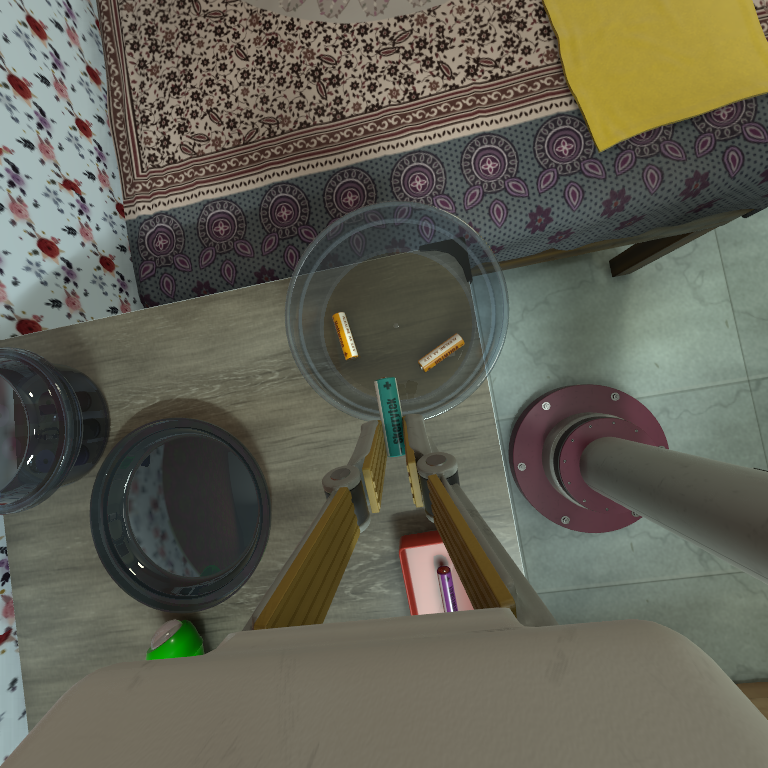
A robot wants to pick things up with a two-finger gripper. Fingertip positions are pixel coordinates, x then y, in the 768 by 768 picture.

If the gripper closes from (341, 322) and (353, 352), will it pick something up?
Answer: No

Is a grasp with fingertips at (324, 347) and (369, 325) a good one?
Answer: Yes

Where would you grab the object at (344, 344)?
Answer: [[331, 343], [362, 332]]

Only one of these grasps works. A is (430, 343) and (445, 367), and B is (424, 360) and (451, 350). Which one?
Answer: A

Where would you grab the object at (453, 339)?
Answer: [[429, 340], [449, 367]]

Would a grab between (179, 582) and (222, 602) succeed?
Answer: No

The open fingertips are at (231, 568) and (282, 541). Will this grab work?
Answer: No

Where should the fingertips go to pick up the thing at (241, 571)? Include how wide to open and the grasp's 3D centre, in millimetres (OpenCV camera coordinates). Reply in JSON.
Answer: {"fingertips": [[217, 569], [233, 602]], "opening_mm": 40, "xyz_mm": [-176, 223, 314]}

